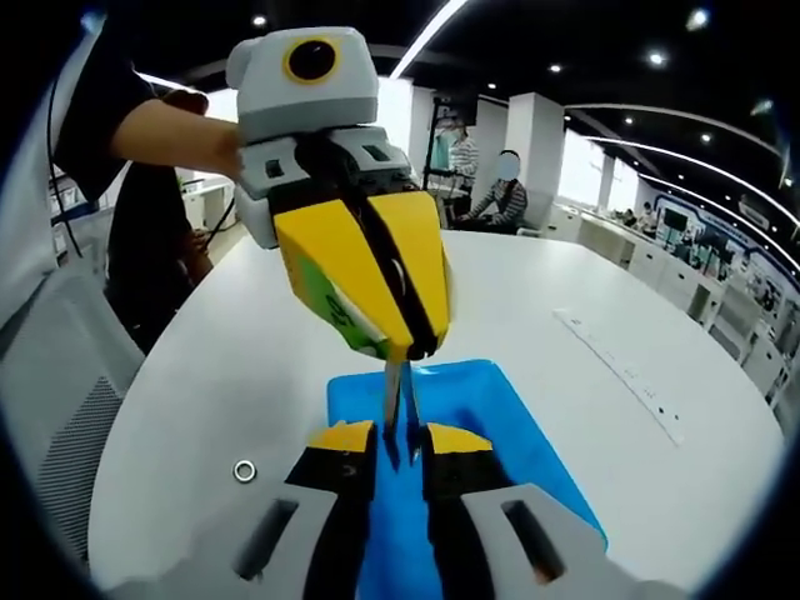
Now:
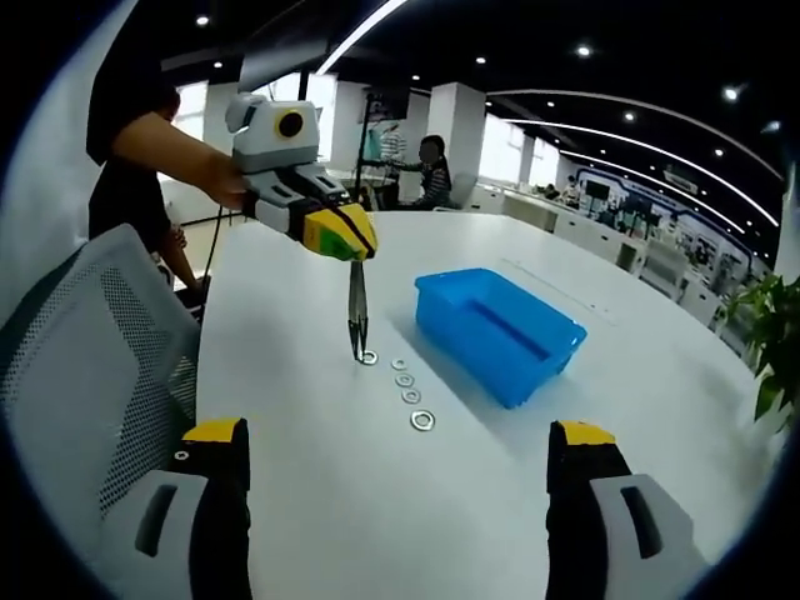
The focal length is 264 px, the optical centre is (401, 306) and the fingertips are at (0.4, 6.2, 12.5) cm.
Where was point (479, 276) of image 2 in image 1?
[478, 373]
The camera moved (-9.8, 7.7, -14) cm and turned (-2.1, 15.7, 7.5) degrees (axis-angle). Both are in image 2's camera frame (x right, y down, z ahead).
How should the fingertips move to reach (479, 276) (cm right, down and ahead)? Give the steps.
Match in image 1: (478, 373)
Lens distortion: small
Without the rotation = (478, 373) rotated by (2.1, -15.7, -7.5) degrees = (410, 355)
Parallax in y = 355 - 276 = 79 px
Pixels from centre = 355 - 306 = 49 px
Depth = (focal length * move down - pixels from centre * move ahead) / parallax = (264 * 7.7 - 49 * (-14)) / 79 = (2032.8 - (-686)) / 79 = 2718.8 / 79 = 34.4 cm
Right of the camera: about 10.5 cm
Down from the camera: about -4.0 cm
From the fingertips = (right, down, depth) - fingertips = (10.5, -4.0, 34.4) - (0.4, 6.2, 12.5) = (10.1, -10.2, 21.9) cm
Between the fingers? no
